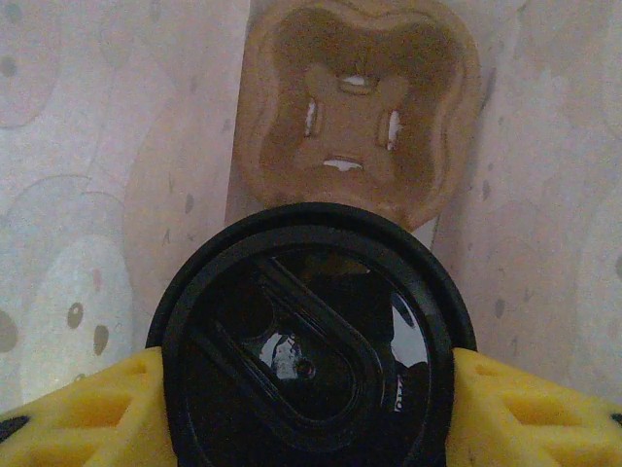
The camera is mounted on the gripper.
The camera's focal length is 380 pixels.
Query: A laser rangefinder at the camera fires one pulse that strikes both the pulp carrier @ <355, 107> and the takeout coffee @ <309, 362>. Does the reflection off the pulp carrier @ <355, 107> come back later?
Result: yes
Query: With equal real widths, which would appear narrower in the image: the takeout coffee @ <309, 362> or the pulp carrier @ <355, 107>?
Result: the pulp carrier
